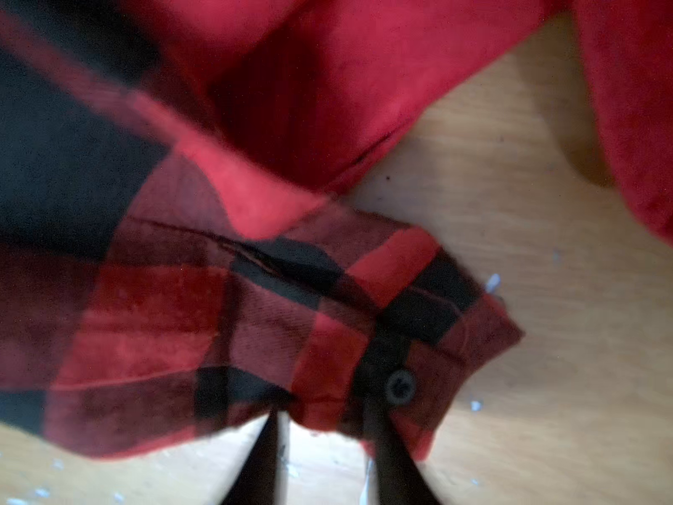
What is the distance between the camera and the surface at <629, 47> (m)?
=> 0.085 metres
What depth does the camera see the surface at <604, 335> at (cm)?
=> 11.0 centimetres
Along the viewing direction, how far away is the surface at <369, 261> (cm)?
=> 10.3 centimetres
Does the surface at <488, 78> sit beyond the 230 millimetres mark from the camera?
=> No
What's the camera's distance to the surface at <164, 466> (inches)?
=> 4.9 inches
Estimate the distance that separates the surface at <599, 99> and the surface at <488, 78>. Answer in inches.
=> 1.3 inches
